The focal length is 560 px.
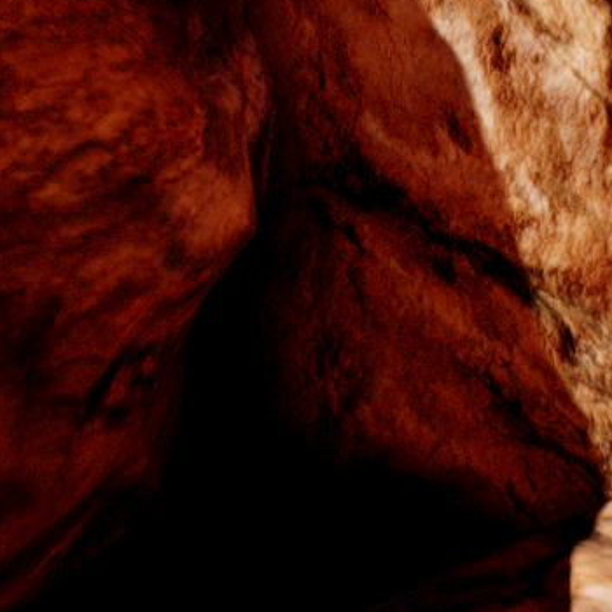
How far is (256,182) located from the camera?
3949mm

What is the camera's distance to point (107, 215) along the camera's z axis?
275cm

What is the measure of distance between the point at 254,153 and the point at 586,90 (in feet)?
12.7

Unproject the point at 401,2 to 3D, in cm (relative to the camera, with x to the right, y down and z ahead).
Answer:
(102, -326, 548)

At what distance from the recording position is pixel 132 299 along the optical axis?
3020mm

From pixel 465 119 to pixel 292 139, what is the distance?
6.11ft

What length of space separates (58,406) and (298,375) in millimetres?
2530

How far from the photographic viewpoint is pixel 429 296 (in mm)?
5379

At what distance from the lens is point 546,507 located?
5.62 metres

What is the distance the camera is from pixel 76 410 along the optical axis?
3384mm

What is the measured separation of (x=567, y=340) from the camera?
5.74 meters

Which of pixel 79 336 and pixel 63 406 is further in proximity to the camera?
pixel 63 406

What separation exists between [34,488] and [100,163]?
1796mm

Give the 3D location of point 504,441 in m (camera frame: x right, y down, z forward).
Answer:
(1.97, 1.29, 5.53)

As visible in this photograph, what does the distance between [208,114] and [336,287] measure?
8.40 feet

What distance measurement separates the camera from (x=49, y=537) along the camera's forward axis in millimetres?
3656

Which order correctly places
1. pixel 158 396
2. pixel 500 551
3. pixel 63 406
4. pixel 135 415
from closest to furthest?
pixel 63 406 < pixel 135 415 < pixel 158 396 < pixel 500 551

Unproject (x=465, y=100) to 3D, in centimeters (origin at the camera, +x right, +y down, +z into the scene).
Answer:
(172, -221, 555)

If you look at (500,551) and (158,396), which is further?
(500,551)

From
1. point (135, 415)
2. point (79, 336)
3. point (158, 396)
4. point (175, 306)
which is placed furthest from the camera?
point (158, 396)

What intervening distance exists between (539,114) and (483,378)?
2846 mm

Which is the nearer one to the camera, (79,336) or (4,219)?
(4,219)

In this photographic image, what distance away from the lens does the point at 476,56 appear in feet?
17.9
